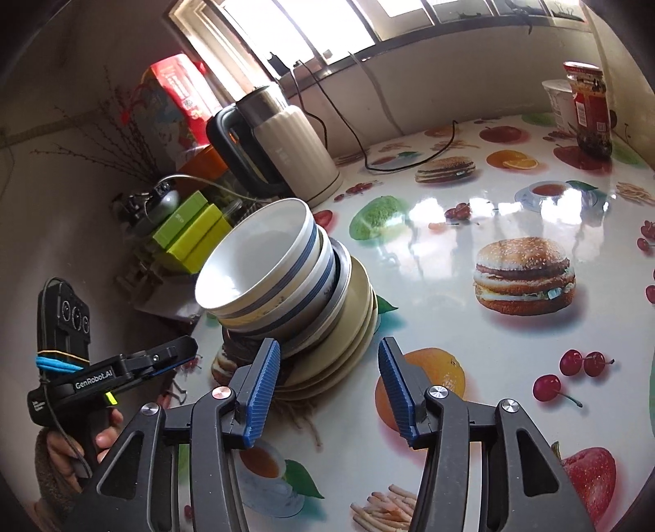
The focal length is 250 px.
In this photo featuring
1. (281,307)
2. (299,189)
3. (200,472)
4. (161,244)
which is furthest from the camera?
(161,244)

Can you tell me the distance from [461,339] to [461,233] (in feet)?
0.38

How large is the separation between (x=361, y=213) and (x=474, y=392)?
0.27m

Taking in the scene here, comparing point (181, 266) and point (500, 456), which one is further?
point (181, 266)

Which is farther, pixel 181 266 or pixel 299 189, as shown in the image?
pixel 181 266

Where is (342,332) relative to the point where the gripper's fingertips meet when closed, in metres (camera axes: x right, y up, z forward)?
(0.010, -0.004, 0.055)

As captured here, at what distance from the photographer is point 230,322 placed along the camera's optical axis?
0.16 metres

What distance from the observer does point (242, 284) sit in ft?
0.68

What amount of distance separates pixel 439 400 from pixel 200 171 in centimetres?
63.7

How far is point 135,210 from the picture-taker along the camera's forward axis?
1.529ft

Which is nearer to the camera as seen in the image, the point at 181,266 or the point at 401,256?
the point at 401,256

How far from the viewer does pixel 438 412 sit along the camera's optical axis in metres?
0.07

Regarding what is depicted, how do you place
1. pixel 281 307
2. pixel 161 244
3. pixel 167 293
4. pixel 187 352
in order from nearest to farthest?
pixel 281 307
pixel 187 352
pixel 161 244
pixel 167 293

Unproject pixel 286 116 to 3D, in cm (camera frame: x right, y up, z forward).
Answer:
(-6.8, 26.8, 35.0)

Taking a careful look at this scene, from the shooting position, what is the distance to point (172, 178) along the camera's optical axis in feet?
1.55

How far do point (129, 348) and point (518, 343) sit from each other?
3.982ft

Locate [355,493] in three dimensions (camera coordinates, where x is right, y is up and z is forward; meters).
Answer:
(0.019, -0.143, 0.121)

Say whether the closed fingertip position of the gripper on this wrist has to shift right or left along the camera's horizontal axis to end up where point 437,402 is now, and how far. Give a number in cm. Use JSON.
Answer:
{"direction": "right", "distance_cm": 3.5}

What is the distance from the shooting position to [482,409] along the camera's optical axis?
0.221 ft

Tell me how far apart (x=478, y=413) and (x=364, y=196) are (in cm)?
35.0

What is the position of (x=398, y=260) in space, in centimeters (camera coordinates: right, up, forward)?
(7.2, 1.8, 24.6)

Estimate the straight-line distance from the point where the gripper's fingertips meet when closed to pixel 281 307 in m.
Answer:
0.04

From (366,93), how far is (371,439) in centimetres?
60.8

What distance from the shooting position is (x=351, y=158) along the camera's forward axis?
53.2 centimetres

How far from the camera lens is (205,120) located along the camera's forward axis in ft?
1.63

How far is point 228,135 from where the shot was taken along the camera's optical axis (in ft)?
1.00

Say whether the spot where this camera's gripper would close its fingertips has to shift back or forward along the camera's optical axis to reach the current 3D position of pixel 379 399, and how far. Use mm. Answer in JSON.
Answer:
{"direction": "forward", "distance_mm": 34}
